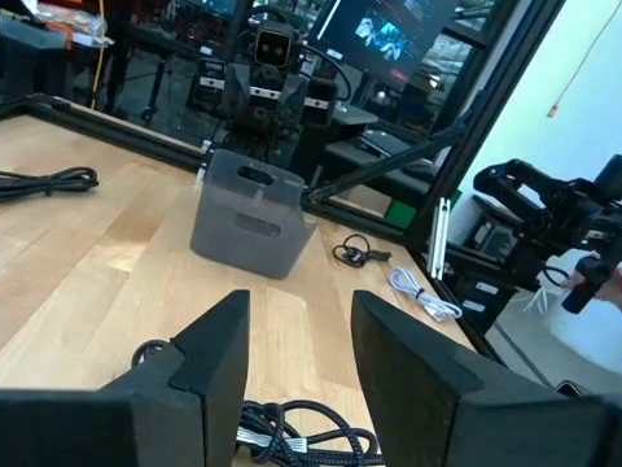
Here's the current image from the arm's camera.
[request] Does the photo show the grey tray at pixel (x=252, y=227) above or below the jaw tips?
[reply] In the photo, the grey tray at pixel (x=252, y=227) is above the jaw tips.
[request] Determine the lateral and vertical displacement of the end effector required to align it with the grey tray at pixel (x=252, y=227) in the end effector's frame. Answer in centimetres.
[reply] The sideways and vertical offset from the gripper's axis to the grey tray at pixel (x=252, y=227) is 2.2 centimetres to the left and 9.3 centimetres down.
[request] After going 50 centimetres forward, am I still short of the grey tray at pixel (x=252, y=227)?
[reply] no
